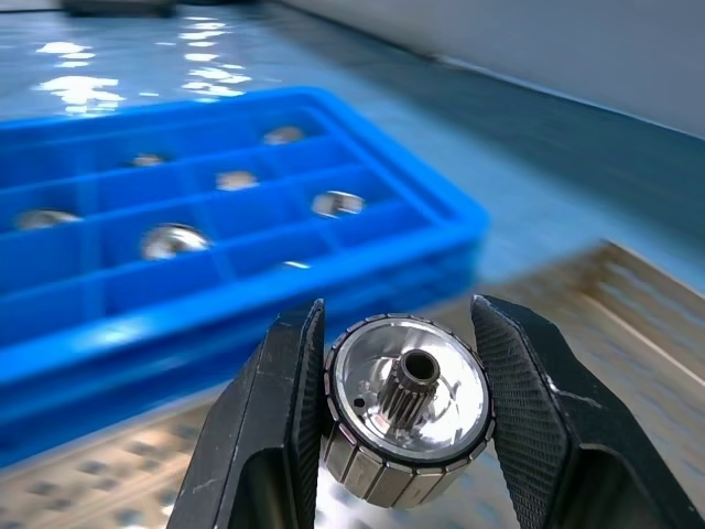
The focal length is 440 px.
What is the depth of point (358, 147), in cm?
29.6
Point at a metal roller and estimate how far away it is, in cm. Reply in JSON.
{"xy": [408, 390], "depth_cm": 7.6}
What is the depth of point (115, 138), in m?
0.290
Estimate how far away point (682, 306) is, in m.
0.213
